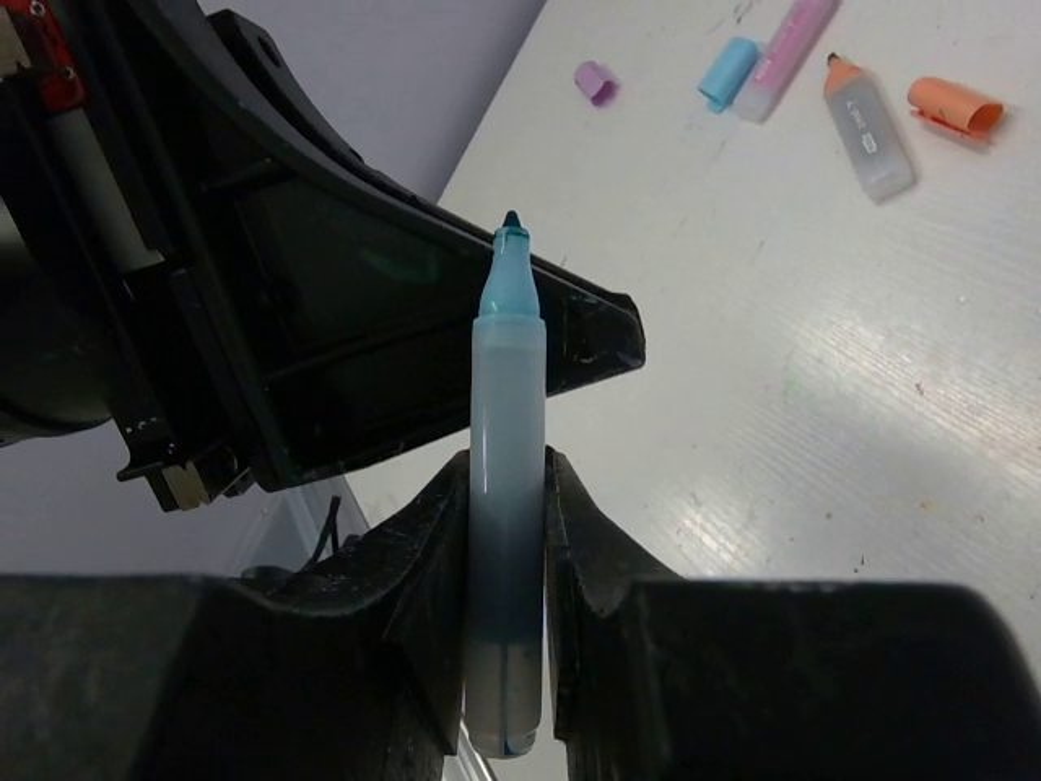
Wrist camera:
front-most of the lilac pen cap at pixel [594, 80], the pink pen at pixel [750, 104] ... The pink pen
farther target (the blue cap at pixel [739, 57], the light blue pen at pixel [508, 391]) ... The blue cap
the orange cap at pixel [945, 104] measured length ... 1.7 in
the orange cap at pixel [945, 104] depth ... 12.2 in
